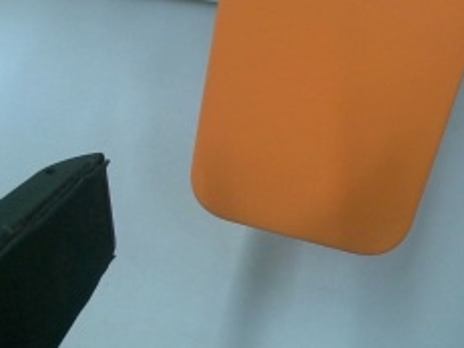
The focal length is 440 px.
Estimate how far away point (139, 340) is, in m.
0.175
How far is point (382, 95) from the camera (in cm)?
12.2
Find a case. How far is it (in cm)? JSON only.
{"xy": [350, 71], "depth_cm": 12.2}
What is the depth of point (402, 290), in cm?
18.5
